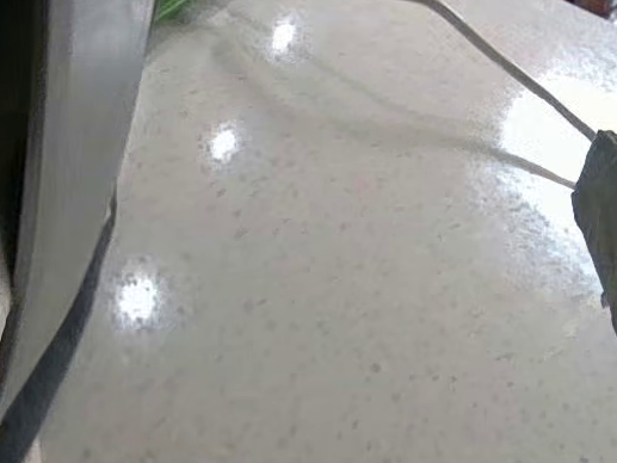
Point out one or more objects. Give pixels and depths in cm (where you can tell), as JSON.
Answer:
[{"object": "white cable", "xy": [427, 0]}, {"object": "counter", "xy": [332, 329], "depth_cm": 33.2}]

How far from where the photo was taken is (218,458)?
0.895ft

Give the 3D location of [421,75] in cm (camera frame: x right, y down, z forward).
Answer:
(7.3, -10.2, 50.4)

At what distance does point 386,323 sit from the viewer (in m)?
0.345

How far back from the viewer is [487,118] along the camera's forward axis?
49.3 cm

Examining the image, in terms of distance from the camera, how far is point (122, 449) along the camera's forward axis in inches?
10.38

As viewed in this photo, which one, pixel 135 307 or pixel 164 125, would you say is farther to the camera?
pixel 164 125

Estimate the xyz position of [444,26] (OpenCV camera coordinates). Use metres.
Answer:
(0.096, -0.147, 0.553)

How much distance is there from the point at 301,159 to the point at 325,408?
148mm

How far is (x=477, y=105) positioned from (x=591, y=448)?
9.23 inches

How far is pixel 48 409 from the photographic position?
264 millimetres

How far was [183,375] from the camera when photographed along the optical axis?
291 millimetres

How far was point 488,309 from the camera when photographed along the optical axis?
37.5cm

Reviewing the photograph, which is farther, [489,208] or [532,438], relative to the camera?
[489,208]

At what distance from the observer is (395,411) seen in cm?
31.5

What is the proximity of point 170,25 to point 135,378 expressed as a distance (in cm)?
24.5

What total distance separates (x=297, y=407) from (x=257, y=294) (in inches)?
2.15

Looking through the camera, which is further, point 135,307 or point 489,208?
point 489,208
